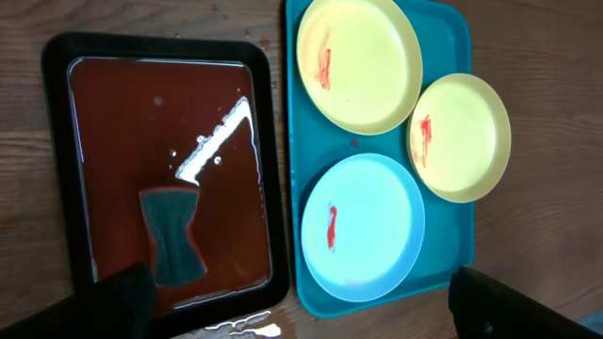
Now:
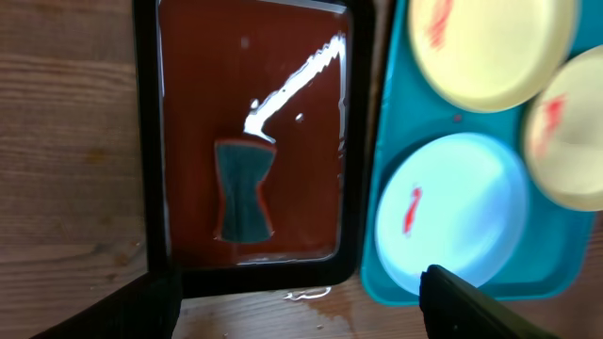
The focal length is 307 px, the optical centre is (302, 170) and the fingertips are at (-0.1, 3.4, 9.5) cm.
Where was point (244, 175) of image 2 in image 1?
[171, 219]
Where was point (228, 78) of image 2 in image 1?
[145, 133]
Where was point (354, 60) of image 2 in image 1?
[257, 105]
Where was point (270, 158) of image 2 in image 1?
[195, 199]
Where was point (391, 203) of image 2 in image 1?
[312, 224]
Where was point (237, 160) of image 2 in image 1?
[163, 206]
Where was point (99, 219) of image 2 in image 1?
[16, 292]
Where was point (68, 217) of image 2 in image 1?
out of view
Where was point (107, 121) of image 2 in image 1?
[21, 188]
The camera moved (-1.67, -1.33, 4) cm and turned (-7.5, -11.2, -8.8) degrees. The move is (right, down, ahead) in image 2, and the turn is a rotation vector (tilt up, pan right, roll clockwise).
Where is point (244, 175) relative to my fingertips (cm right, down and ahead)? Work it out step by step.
In image 1: (171, 219)
Lens distortion: small
Without the rotation = (171, 219) rotated by (7.5, 11.2, 8.8) degrees = (235, 162)
Parallax in y = 162 - 175 = -13 px
Pixels from centre = 162 - 170 = -8 px
Depth = (focal length * move down - pixels from centre * move ahead) / parallax = (307 * (-1.33) - (-8) * 4) / (-13) = (-408.31 - (-32)) / (-13) = -376.31 / (-13) = 28.9 cm
Right of the camera = (x - centre x) * depth / focal length = (244 - 302) * 28.9 / 307 = -5.5 cm
Down from the camera = (y - centre y) * depth / focal length = (175 - 170) * 28.9 / 307 = 0.5 cm
From the fingertips = (right, down, depth) - fingertips = (-5.5, 0.5, 28.9) - (-0.1, 3.4, 9.5) = (-5.4, -2.9, 19.4) cm
Between the fingers? no
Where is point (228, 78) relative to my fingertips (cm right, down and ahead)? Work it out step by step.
In image 1: (145, 133)
Lens distortion: small
Without the rotation = (145, 133) rotated by (7.5, 11.2, 8.8) degrees = (221, 77)
Parallax in x = 221 - 228 = -7 px, too small to triangulate
Depth by eye ≈ 27.1 cm
Right of the camera = (x - centre x) * depth / focal length = (228 - 302) * 27.1 / 307 = -6.5 cm
Down from the camera = (y - centre y) * depth / focal length = (78 - 170) * 27.1 / 307 = -8.1 cm
From the fingertips = (right, down, depth) - fingertips = (-6.5, -8.1, 27.1) - (-0.1, 3.4, 9.5) = (-6.4, -11.5, 17.6) cm
Between the fingers? no
